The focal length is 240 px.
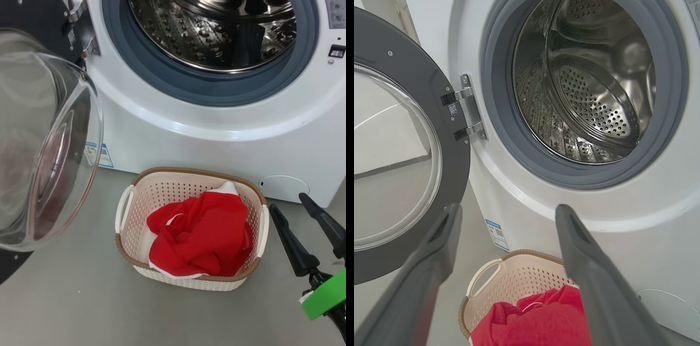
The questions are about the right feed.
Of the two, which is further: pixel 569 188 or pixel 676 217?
pixel 569 188

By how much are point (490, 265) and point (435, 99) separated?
0.349m

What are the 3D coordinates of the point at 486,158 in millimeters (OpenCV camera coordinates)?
(-92, -32, 521)

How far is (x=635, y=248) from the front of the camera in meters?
0.388

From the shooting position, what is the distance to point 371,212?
405 mm

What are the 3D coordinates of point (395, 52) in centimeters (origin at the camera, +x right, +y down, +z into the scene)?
(-21.5, -19.7, 35.7)

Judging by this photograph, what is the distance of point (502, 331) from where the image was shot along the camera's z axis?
0.319m

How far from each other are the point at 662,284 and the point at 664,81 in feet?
1.018

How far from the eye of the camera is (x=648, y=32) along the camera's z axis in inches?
10.07

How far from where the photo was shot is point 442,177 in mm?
468

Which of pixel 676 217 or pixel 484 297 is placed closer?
pixel 676 217

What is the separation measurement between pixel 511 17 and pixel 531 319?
43.8 cm

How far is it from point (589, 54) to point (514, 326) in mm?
598

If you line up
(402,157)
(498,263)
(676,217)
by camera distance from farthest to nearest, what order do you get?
(498,263)
(402,157)
(676,217)

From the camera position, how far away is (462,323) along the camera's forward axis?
1.323 feet

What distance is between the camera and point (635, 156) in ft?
1.093

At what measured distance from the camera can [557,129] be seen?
673mm

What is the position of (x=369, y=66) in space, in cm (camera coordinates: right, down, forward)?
(-25.1, -17.2, 34.6)

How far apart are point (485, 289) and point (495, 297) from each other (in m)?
0.037

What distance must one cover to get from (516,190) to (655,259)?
275mm

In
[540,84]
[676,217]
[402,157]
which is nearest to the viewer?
[676,217]

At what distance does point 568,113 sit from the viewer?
2.299 ft

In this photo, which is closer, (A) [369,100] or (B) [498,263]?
(A) [369,100]
